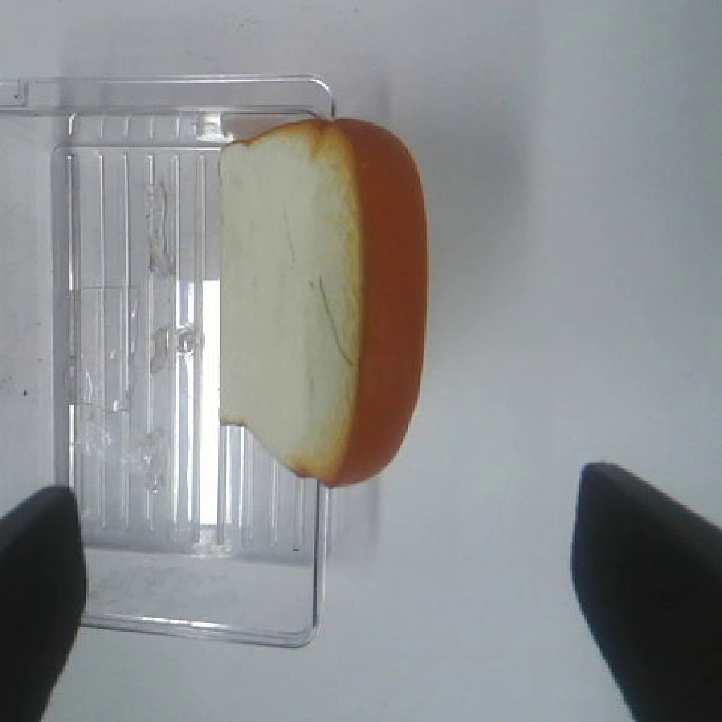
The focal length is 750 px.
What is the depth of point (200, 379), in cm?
31.7
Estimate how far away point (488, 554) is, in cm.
30.9
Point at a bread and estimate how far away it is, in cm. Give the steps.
Location: (322, 203)
Opposite edges: (322, 480), (324, 122)
Size in the image = √((324 - 322)² + (480 - 122)²) = 358 px
Actual size ≈ 9.7 cm
Distance = focal length × actual size / size in the image = 750 × 9.7 / 358 = 20.3 cm
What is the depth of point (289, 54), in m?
0.300
